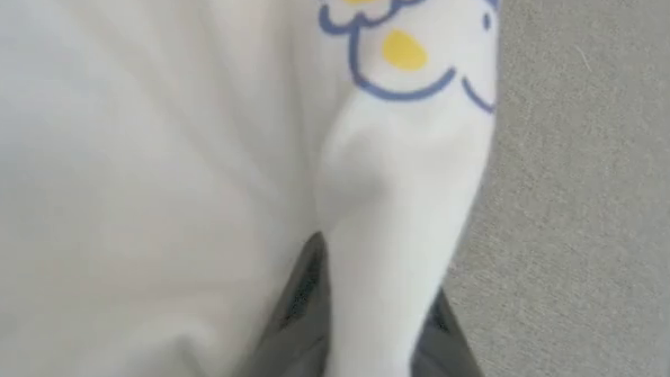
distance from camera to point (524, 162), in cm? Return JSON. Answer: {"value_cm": 23.8}
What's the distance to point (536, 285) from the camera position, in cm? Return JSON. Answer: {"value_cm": 23.2}
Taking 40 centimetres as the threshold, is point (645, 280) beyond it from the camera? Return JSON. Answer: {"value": false}
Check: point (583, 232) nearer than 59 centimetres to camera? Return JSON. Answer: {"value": true}
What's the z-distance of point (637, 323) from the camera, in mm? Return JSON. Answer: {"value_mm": 265}
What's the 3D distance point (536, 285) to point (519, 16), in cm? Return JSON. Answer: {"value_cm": 12.0}
